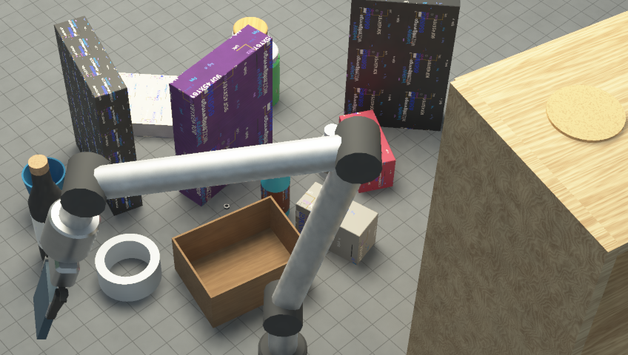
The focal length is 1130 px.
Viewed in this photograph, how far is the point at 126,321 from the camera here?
184.8 centimetres

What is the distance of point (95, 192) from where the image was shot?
145.8 centimetres

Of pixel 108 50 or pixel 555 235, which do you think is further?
pixel 108 50

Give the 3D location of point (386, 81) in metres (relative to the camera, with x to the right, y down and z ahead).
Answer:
(0.133, -0.176, 2.073)

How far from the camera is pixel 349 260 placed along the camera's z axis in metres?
1.941

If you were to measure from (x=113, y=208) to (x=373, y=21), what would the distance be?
1.840 ft

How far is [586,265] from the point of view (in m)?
1.233

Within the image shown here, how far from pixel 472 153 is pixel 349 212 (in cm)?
56.8

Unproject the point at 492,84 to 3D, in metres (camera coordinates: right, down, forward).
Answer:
(0.214, -0.111, 1.354)

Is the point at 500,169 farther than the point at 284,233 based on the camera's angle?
No

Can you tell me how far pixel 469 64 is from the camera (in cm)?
228.8

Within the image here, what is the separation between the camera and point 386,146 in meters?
2.030

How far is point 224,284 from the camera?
1900 millimetres

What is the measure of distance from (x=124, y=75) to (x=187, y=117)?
14.79 inches

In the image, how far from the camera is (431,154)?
83.34 inches

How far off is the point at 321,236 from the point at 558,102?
38.8 centimetres

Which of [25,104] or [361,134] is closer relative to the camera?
[361,134]
